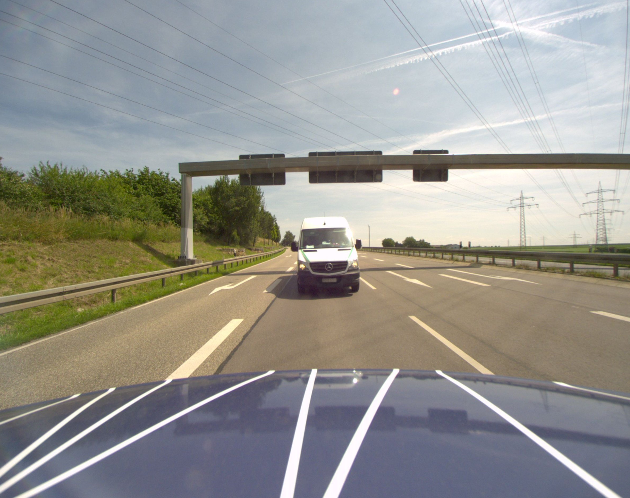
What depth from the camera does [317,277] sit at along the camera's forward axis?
22.6ft

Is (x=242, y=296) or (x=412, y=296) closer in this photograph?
(x=412, y=296)

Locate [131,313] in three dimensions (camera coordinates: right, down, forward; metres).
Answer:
(-4.89, 1.73, 6.45)

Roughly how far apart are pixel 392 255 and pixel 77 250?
25.5m

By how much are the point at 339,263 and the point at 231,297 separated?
12.5 feet

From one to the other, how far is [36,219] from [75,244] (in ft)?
7.60

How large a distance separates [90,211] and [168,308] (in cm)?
992

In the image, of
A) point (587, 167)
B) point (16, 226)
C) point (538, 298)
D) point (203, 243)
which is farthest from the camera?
point (203, 243)

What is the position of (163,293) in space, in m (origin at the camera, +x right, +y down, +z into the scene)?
(-5.39, 1.59, 8.62)

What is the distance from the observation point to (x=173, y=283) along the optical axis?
11.7m

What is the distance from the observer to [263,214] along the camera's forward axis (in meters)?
36.5

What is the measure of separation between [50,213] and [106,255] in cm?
348

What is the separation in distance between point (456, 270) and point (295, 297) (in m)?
9.59

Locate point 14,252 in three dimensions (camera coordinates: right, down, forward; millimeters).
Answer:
(-10096, 106, 8128)

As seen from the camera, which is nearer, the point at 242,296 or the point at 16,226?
the point at 242,296

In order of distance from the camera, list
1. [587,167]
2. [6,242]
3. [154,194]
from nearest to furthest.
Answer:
[6,242]
[587,167]
[154,194]

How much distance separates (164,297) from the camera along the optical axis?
318 inches

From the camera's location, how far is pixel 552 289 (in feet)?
25.2

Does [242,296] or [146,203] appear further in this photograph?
[146,203]

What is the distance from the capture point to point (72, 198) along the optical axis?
12242 millimetres

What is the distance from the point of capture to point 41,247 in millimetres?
9020

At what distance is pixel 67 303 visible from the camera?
5.48 meters

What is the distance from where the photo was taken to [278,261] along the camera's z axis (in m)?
24.4
